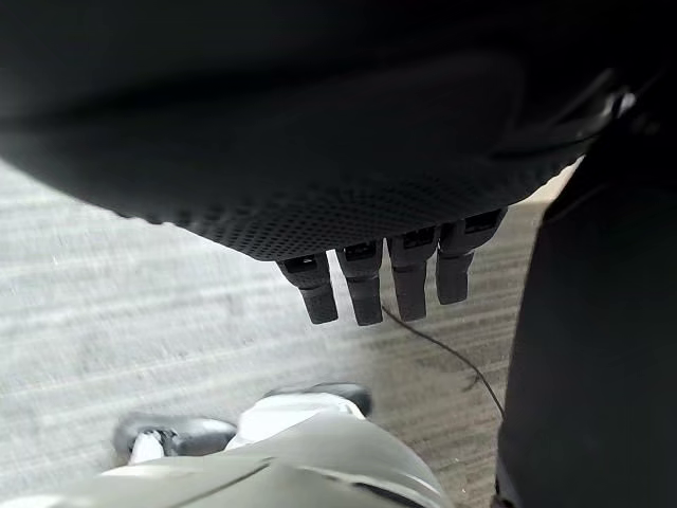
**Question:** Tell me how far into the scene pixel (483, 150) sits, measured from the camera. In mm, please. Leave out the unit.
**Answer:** 63

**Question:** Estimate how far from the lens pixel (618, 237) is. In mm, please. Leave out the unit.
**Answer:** 65

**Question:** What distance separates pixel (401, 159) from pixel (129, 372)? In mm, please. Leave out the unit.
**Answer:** 672

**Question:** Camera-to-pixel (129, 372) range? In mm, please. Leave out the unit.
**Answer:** 560

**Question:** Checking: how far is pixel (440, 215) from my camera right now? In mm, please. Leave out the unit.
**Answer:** 79

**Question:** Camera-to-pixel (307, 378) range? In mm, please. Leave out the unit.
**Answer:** 645

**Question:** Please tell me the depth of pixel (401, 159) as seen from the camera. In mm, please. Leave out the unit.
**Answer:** 61

